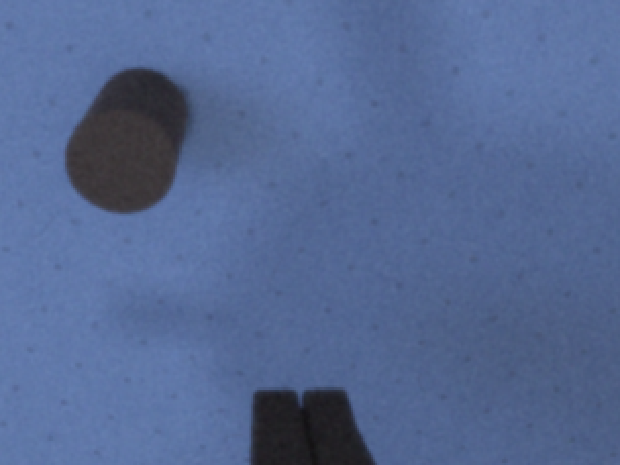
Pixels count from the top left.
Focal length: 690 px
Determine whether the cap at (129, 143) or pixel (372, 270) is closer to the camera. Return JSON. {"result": "cap at (129, 143)"}
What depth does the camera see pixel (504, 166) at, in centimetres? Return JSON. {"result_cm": 13.4}
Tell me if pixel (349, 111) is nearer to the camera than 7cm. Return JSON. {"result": false}
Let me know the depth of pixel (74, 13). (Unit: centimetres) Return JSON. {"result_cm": 11.2}
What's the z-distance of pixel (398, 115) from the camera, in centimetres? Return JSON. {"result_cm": 12.7}
